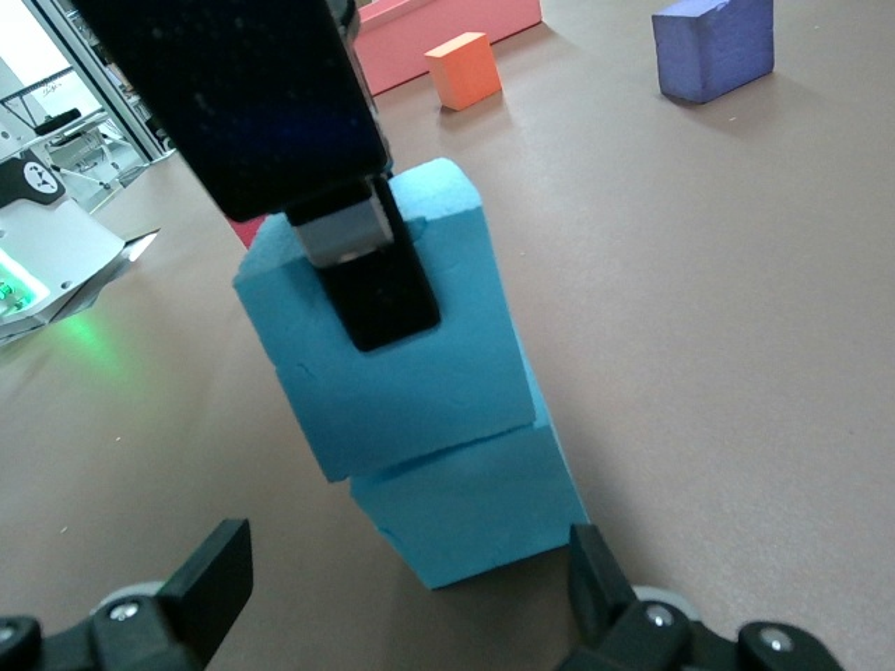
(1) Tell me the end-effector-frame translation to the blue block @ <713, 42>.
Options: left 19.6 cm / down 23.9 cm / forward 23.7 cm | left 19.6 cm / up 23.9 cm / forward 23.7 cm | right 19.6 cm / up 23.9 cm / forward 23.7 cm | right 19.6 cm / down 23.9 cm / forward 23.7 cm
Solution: right 19.6 cm / up 23.9 cm / forward 23.7 cm
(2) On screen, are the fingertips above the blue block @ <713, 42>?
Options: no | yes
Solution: no
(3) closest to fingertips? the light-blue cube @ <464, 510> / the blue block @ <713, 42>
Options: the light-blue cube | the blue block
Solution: the light-blue cube
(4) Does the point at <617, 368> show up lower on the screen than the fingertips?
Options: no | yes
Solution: no
